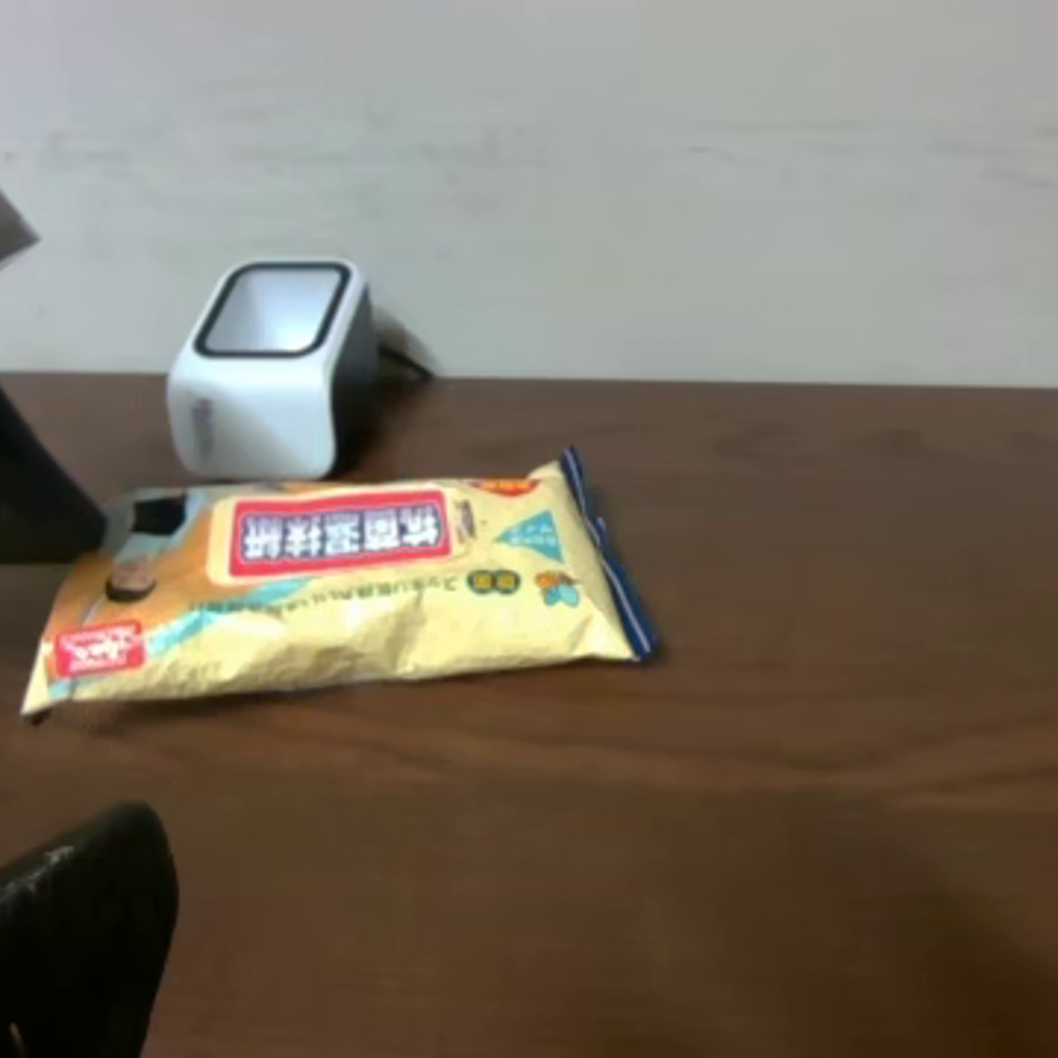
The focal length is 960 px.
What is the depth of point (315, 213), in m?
0.566
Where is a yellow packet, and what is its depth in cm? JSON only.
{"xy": [265, 586], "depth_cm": 35.4}
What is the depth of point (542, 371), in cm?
60.7
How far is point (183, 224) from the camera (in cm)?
57.7
